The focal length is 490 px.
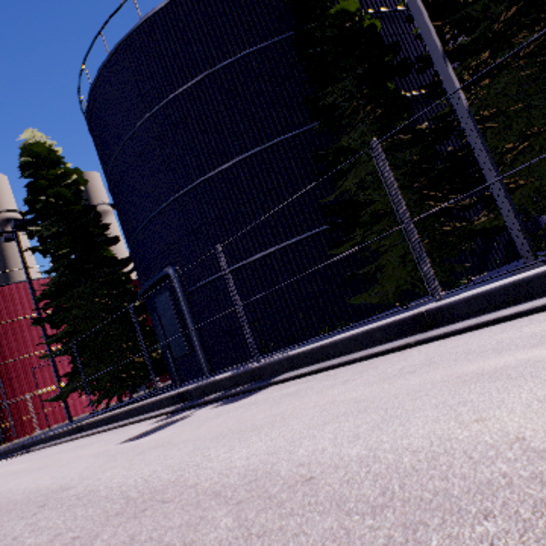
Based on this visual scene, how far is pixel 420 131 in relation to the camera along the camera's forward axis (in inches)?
424

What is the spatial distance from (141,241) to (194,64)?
6805mm

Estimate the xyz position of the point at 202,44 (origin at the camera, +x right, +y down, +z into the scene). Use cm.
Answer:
(-228, -751, 1574)

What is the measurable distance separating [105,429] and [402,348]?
24.2ft

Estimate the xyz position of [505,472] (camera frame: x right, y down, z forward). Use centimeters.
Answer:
(62, 53, 128)

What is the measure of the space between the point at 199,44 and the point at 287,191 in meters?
5.84

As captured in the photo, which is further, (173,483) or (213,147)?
(213,147)

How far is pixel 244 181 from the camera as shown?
1523cm

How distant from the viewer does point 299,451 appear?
237 cm

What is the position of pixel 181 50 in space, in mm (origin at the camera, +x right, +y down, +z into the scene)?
(-3031, -7448, 16070)

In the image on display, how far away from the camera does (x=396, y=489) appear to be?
4.80 ft

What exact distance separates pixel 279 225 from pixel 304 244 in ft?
3.24

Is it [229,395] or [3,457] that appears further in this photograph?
[3,457]

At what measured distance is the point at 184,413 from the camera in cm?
716

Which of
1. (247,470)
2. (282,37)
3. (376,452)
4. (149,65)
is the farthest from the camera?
(149,65)

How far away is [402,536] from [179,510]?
128 cm

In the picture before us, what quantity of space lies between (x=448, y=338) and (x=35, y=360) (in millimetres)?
42060

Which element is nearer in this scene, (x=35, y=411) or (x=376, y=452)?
(x=376, y=452)

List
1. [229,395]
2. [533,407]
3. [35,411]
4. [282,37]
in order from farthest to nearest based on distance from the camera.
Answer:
[35,411] > [282,37] > [229,395] > [533,407]

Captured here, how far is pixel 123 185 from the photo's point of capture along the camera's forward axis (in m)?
19.0

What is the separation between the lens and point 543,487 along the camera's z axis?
1.13m

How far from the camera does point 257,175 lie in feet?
49.5

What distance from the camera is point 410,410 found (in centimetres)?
231
